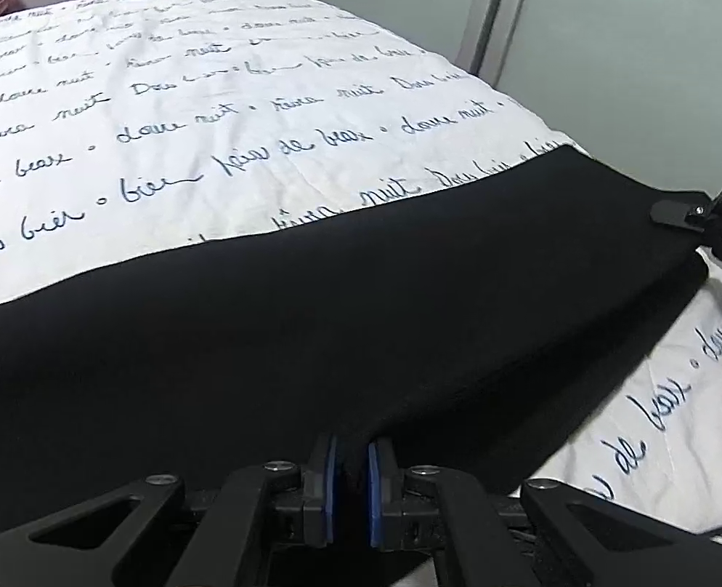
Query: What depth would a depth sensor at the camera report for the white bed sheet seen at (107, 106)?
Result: 35.1 centimetres
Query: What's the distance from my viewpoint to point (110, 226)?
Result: 25.7 centimetres
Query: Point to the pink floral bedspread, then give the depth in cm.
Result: Pink floral bedspread not found
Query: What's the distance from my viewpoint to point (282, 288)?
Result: 21.2 centimetres
